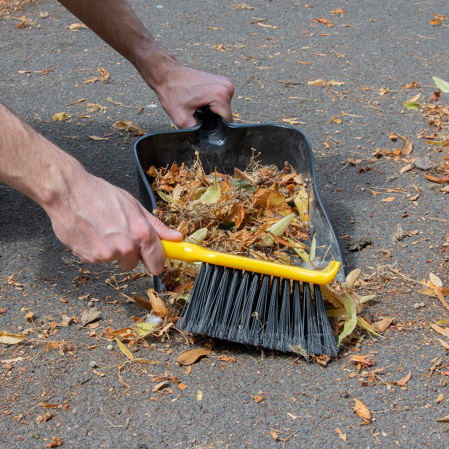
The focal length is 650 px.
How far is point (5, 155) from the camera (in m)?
0.75
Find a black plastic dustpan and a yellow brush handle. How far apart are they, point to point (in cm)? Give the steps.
Black plastic dustpan: at (239, 155), depth ≈ 108.5 cm
Yellow brush handle: at (248, 263), depth ≈ 79.2 cm
Difference in the image plane ≈ 16.2 cm
Depth difference = 108.5 − 79.2 = 29.3 cm
Total distance = √(difference in the image plane² + depth difference²) = √(16.2² + 29.3²) = 33.5 cm
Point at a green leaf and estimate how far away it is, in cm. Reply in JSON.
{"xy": [351, 318], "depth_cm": 81.4}
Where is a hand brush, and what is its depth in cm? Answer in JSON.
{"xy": [256, 301], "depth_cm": 82.2}
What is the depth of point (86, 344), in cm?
82.1
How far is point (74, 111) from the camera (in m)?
1.39
